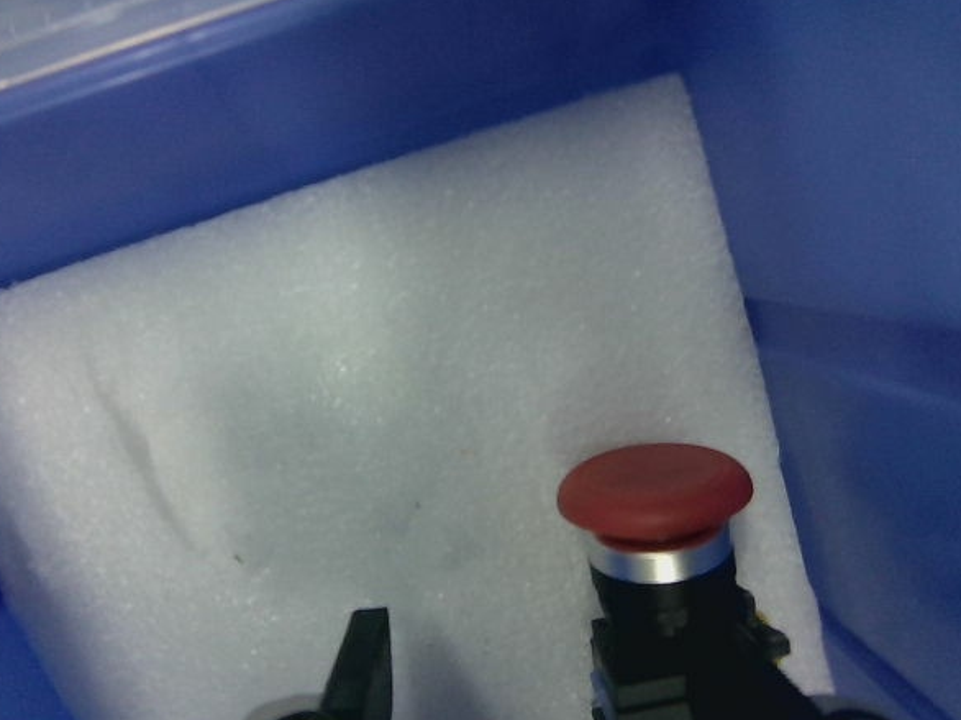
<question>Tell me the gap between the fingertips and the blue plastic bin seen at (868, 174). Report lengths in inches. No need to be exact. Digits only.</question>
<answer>4</answer>
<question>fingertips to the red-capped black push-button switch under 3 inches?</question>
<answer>Yes.</answer>
